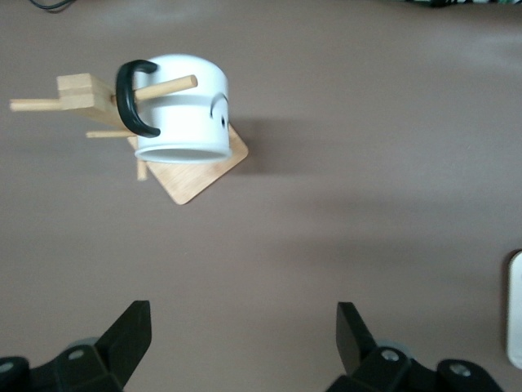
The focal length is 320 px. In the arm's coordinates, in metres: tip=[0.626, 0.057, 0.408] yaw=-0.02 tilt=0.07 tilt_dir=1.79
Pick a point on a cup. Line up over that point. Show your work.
Cup: pixel (180, 126)
Spot straight below the gripper: (262, 228)
Gap right in the image ≈ -0.062 m
Gap up in the image ≈ 0.124 m
Image right, in the arm's axes = (cos(yaw), sin(yaw)) = (cos(-0.02), sin(-0.02)) = (1.000, -0.020)
Image up, in the arm's axes = (-sin(yaw), cos(yaw)) = (0.020, 1.000)
Move = gap right · image right + gap up · image up = -0.062 · (1.000, -0.020) + 0.124 · (0.020, 1.000) = (-0.060, 0.125) m
New position = tip + move = (0.626, 0.057) + (-0.060, 0.125) = (0.566, 0.182) m
Distance to move = √((-0.060)² + 0.125²) = 0.139 m
Lined up already (within 0.02 m)? 0.139 ≥ 0.02, so no
